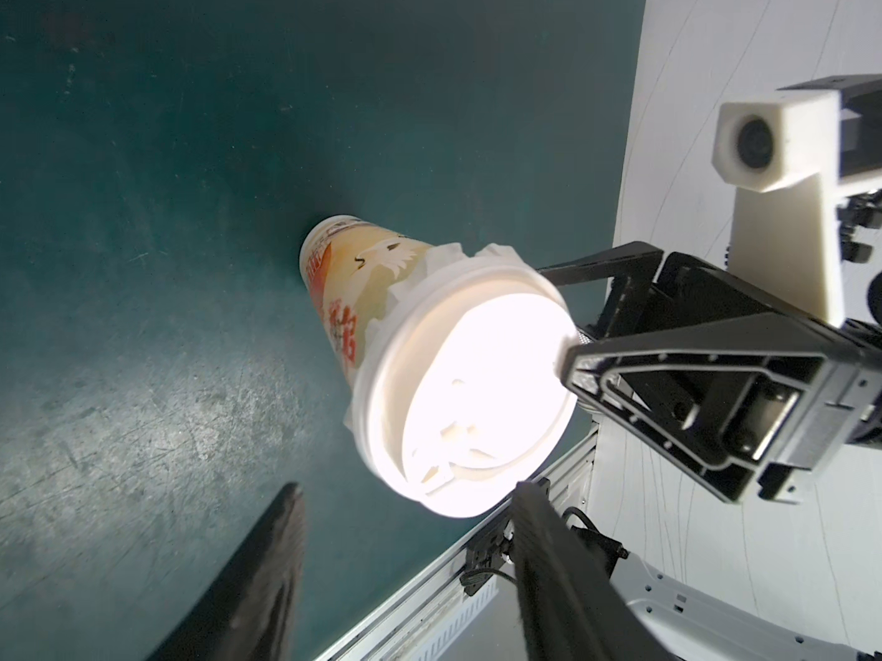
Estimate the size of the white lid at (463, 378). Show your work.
Physical span: about 8.3 cm
Edges: (377, 475), (549, 283)
Span in the image = sqrt((549 - 377)^2 + (475 - 283)^2) = 258 px
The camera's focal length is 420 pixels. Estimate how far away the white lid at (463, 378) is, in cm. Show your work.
Depth = focal length * physical span / span in the image = 420 * 8.3 / 258 = 13.5 cm
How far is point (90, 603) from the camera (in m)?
0.223
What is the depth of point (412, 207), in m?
0.345
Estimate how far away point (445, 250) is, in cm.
15.4
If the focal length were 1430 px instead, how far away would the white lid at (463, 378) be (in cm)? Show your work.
Depth = focal length * physical span / span in the image = 1430 * 8.3 / 258 = 46.0 cm
